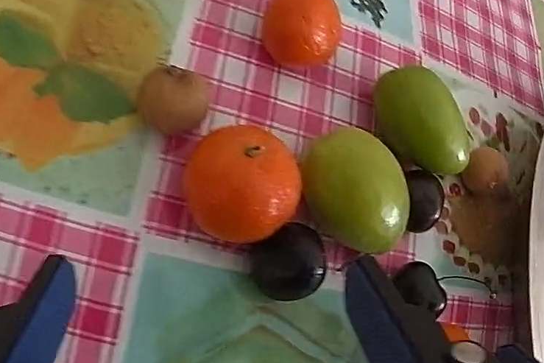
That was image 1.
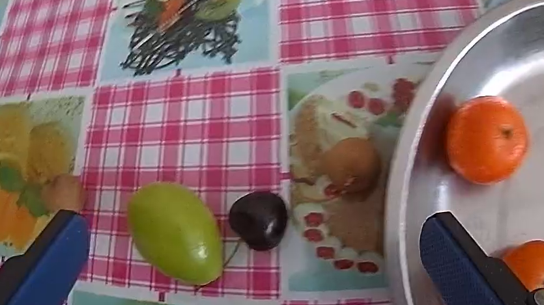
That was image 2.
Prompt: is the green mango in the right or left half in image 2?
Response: Left

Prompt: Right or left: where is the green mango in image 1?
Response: Right

